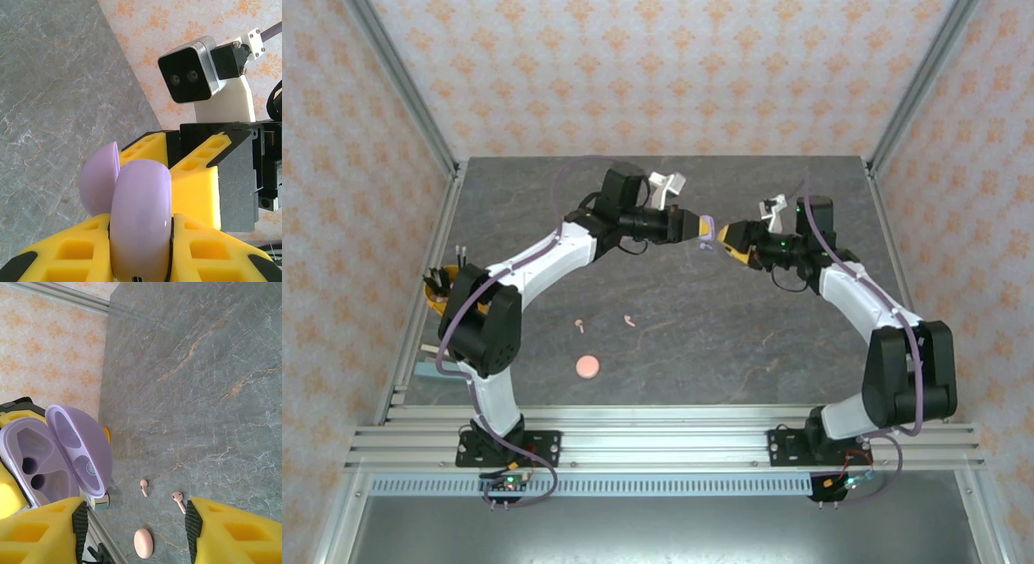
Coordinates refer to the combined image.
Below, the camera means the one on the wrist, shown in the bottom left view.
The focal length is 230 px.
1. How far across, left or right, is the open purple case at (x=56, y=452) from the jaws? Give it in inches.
1.4in left or so.
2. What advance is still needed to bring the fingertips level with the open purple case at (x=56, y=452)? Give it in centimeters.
Still 1.9cm.
